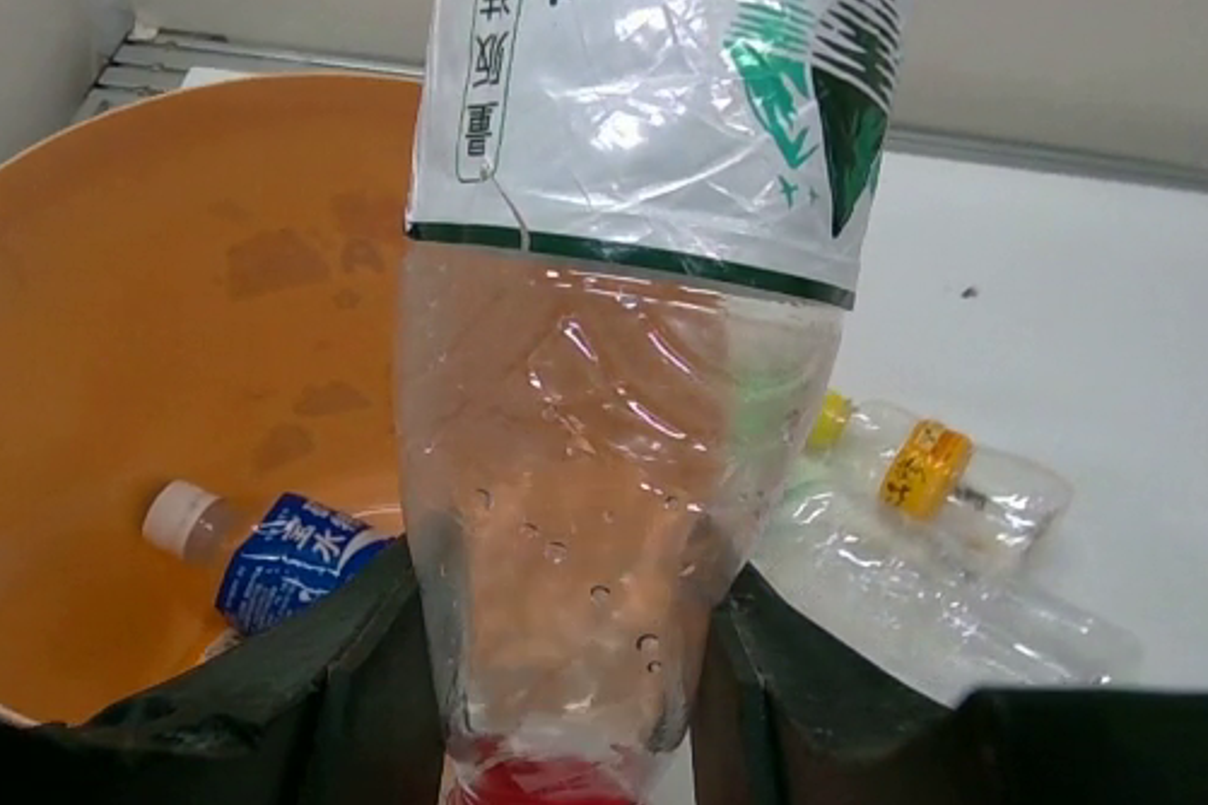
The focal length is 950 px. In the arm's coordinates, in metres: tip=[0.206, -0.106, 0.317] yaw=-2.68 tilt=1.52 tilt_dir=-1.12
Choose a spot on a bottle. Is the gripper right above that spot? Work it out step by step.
Bottle: at (666, 37)
Spot straight below the gripper: (571, 548)
Error right in the picture ≈ 0.002 m
Error up in the picture ≈ 0.013 m
Picture right, in the arm's axes = (cos(yaw), sin(yaw)) = (cos(-2.68), sin(-2.68)) = (-0.895, -0.445)
Picture up, in the arm's axes = (-sin(yaw), cos(yaw)) = (0.445, -0.895)
Move = error right * picture right + error up * picture up = 0.002 * (-0.895, -0.445) + 0.013 * (0.445, -0.895) = (0.004, -0.013) m
Target = tip + move = (0.206, -0.106) + (0.004, -0.013) = (0.210, -0.119) m
Distance to move = sqrt(0.004^2 + (-0.013)^2) = 0.014 m
Lined up (within 0.02 m)? 0.014 < 0.02, so yes
